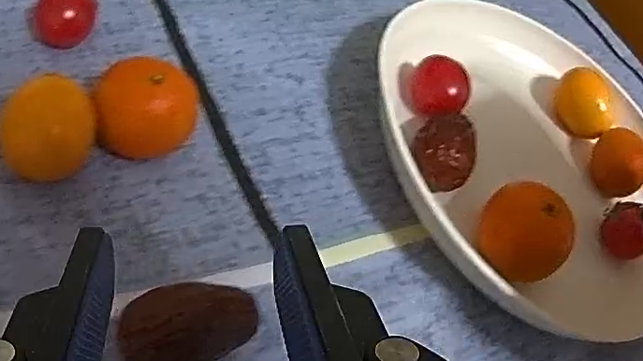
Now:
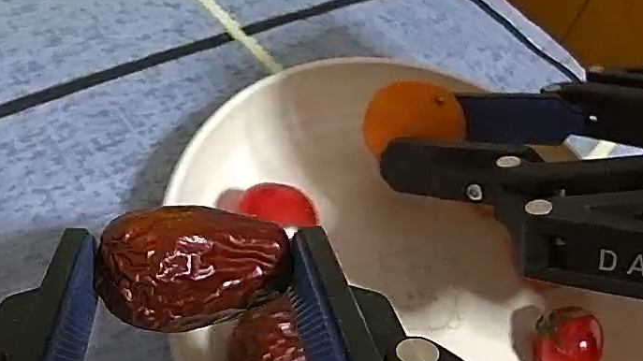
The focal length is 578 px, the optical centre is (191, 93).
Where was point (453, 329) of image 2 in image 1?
hidden
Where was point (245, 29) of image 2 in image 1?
out of view
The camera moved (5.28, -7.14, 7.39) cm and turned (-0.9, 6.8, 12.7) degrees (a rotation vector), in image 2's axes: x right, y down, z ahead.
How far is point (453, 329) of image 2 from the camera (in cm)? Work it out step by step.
In image 1: hidden, so can't triangulate
Estimated depth ~ 17.2 cm
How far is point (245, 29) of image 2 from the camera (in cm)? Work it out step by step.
In image 1: out of view, so can't triangulate
Estimated depth ~ 28.0 cm
